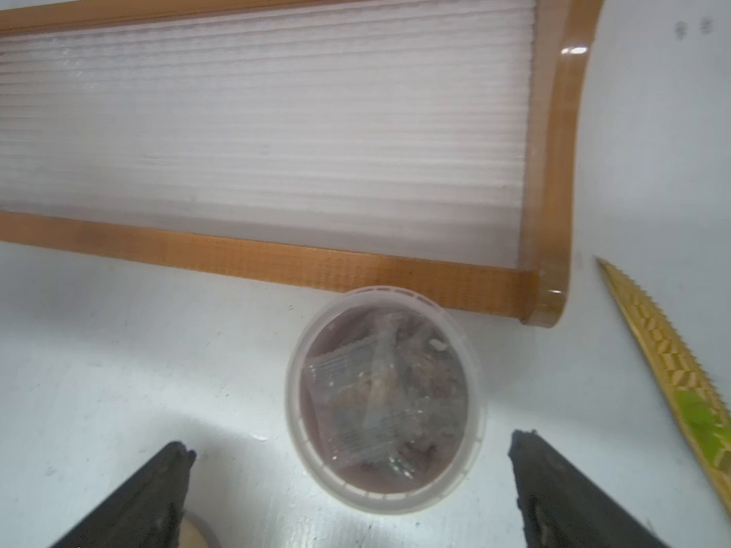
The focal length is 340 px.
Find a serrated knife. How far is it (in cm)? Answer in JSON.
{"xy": [685, 395], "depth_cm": 14.9}
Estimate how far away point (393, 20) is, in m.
0.224
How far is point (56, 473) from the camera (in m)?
0.218
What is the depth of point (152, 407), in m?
0.211
